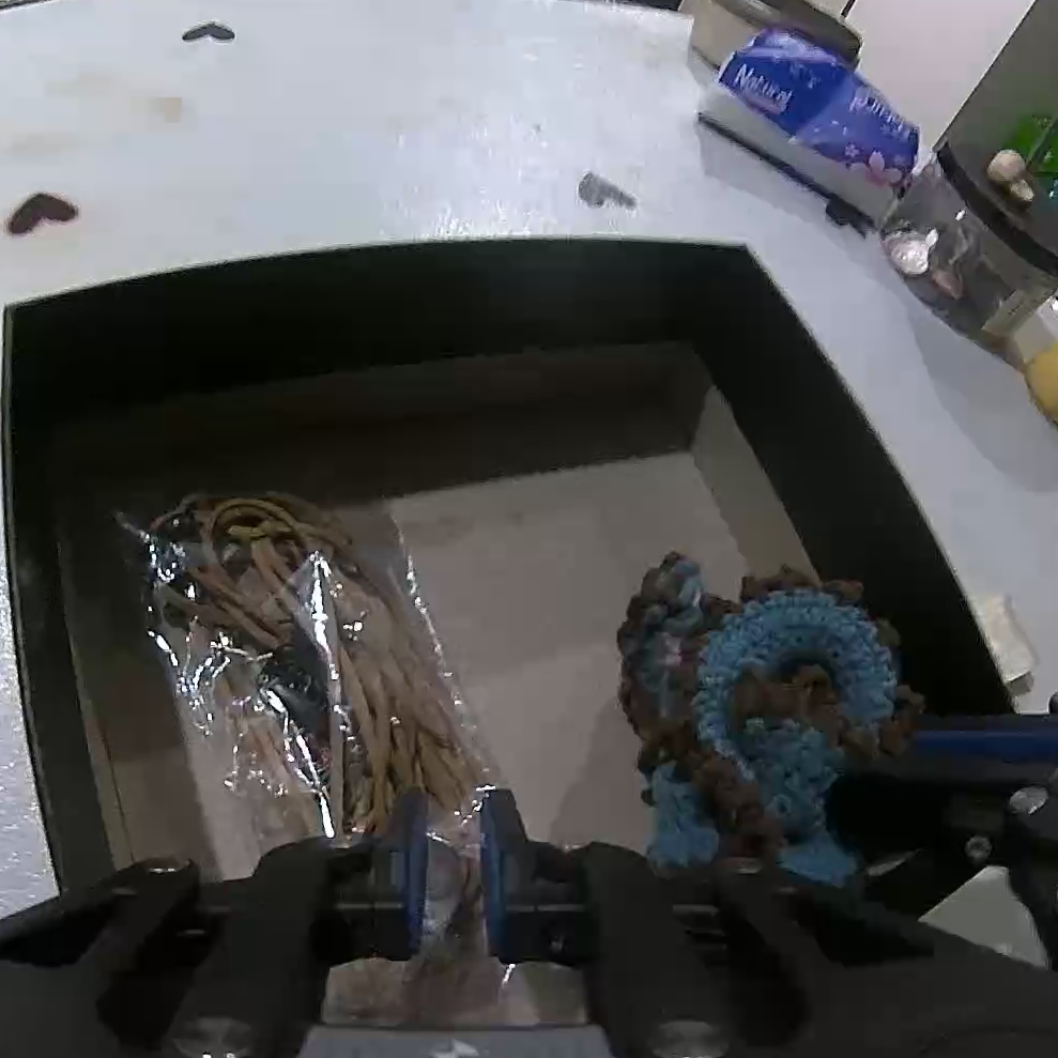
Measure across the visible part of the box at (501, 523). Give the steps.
Real size ≈ 14.0 cm
Endpoints: (482, 242), (521, 805)
Size in the image = √((521 − 482)² + (805 − 242)²) = 564 px
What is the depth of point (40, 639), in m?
0.129
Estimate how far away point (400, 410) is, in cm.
22.3
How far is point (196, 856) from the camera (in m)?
0.171
